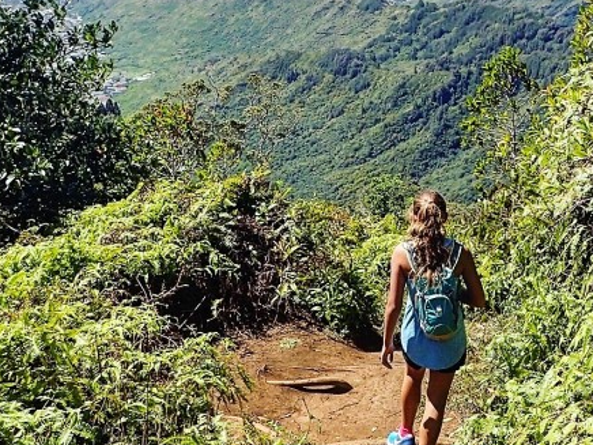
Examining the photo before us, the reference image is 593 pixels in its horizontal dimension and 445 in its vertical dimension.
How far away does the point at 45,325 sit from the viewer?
3.94 m

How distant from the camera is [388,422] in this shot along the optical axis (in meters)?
5.50

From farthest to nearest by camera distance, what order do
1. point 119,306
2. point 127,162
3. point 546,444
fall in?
point 127,162, point 119,306, point 546,444

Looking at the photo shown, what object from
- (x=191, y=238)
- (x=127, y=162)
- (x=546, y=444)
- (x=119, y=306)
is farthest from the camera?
(x=127, y=162)

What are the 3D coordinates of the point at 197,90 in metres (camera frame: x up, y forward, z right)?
(4.78, 28.98, -3.56)

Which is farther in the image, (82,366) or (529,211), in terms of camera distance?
(529,211)

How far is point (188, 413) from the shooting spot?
4.06 m

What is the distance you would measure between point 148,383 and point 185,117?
71.9 feet

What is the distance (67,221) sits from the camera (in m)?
8.08

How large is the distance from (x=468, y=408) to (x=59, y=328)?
7.82ft

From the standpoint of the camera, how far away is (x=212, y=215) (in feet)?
24.5

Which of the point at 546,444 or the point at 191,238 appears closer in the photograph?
the point at 546,444

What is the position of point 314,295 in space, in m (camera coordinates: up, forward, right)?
(-0.73, 7.84, 0.18)

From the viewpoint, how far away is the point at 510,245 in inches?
226

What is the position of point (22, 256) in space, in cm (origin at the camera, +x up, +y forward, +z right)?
(-25, 591, -200)

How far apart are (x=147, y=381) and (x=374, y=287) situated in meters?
4.43

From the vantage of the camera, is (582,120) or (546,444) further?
(582,120)

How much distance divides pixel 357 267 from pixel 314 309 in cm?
78

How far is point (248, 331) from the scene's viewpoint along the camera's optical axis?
729 cm

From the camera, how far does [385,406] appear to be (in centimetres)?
581

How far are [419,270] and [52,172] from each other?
21.8 feet

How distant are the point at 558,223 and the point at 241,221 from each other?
3782 mm

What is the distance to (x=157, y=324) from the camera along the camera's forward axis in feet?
15.5
